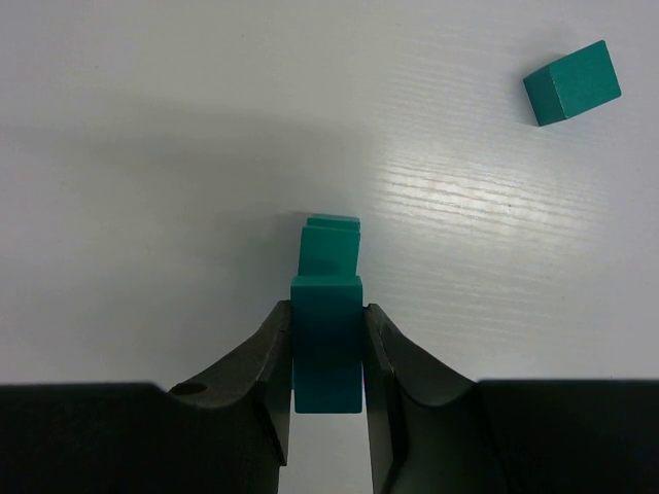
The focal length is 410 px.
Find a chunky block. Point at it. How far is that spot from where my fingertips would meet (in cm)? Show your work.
Where the fingertips would meet: at (329, 311), depth ≈ 14.9 cm
Chunky block: at (327, 249), depth ≈ 17.4 cm
Ahead = object depth − fingertip depth = 17.4 − 14.9 = 2.5 cm
Right of the fingertips ≈ -0.1 cm
Down from the fingertips ≈ -2.3 cm
Straight-line distance = √(ahead² + right² + down²) = √(2.5² + (-0.1)² + (-2.3)²) = 3.4 cm
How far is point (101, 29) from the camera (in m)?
0.198
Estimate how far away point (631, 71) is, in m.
0.191
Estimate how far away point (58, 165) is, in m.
0.209
